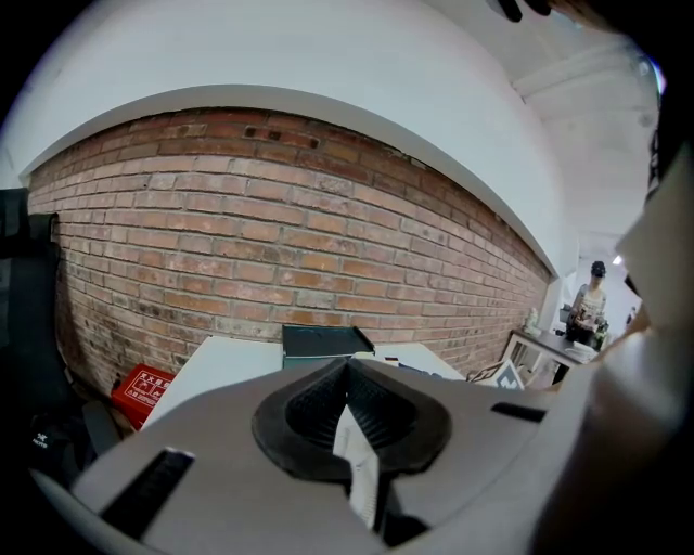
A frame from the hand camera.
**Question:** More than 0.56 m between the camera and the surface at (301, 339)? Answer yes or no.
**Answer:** No.

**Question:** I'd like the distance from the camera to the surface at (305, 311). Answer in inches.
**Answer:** Around 19.3 in.

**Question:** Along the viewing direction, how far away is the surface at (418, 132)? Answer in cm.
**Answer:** That's 34.0 cm.

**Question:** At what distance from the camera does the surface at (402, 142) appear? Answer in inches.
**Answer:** Looks like 15.4 in.

